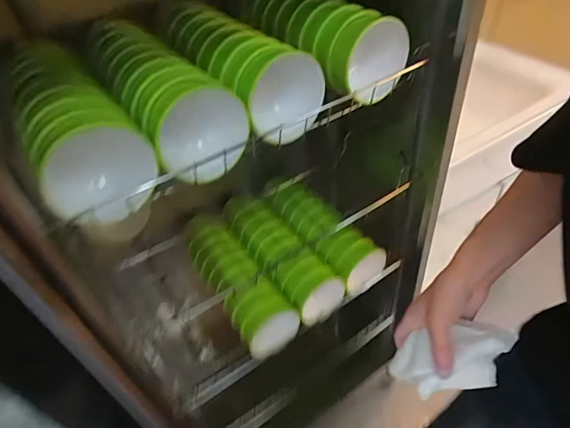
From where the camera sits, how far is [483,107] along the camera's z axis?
1.37m

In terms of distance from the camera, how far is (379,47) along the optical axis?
1.817 ft

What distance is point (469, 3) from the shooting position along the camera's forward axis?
515mm

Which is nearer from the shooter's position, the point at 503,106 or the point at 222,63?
the point at 222,63

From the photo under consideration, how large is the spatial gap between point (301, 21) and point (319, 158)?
40.3cm

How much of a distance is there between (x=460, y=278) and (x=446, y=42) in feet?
1.26

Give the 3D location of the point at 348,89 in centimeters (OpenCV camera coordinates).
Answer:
(9.7, -18.8, 61.8)

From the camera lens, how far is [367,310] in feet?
3.17

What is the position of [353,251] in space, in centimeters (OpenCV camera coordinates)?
(14.3, 7.7, 84.7)

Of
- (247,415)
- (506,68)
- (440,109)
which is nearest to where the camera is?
(440,109)

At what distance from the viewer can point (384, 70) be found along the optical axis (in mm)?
611

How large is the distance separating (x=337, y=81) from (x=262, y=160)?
382 mm

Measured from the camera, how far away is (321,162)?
100.5cm

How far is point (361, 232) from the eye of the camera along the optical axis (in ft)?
2.87

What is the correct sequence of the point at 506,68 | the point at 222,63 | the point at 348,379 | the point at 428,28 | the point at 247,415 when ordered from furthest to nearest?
the point at 506,68 → the point at 348,379 → the point at 247,415 → the point at 428,28 → the point at 222,63

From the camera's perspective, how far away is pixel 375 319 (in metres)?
1.01

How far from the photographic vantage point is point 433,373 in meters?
0.42

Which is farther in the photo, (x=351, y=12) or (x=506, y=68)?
(x=506, y=68)

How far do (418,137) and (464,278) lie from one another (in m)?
0.39

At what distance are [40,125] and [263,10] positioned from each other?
453mm

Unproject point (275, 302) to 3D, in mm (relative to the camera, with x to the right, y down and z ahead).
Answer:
(-19, 168, 781)

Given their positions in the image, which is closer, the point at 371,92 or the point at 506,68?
the point at 371,92

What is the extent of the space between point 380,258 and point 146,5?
63.4 centimetres
